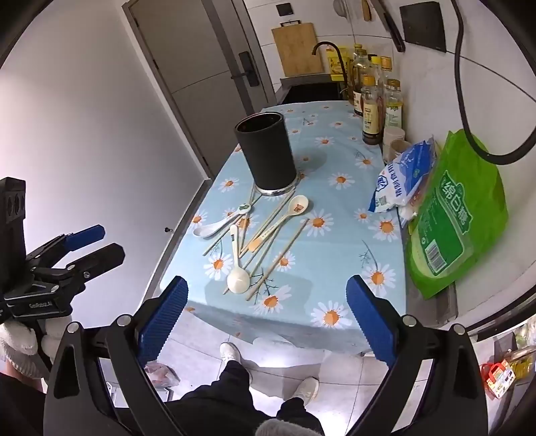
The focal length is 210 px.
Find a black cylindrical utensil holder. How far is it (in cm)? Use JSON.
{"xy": [261, 133], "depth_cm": 36.3}
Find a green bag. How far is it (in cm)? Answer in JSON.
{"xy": [432, 250], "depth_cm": 21.2}
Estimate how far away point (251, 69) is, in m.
1.129
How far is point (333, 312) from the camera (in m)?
0.278
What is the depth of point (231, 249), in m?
0.409
